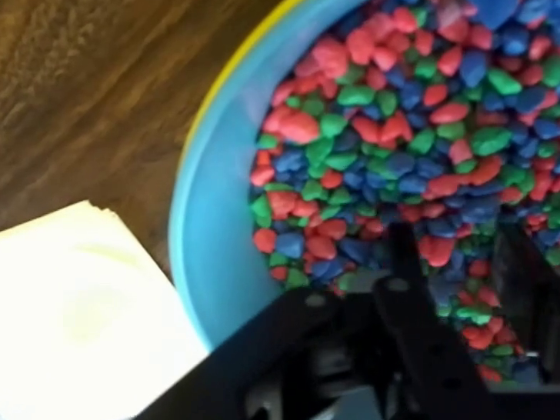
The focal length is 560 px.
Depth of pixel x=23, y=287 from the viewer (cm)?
25.3 cm

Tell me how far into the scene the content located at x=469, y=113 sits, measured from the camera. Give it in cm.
14.1 cm

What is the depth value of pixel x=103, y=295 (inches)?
10.0 in

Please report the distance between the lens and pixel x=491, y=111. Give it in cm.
13.9 cm

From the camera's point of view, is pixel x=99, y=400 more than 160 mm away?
yep

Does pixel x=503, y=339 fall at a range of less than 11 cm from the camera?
nope

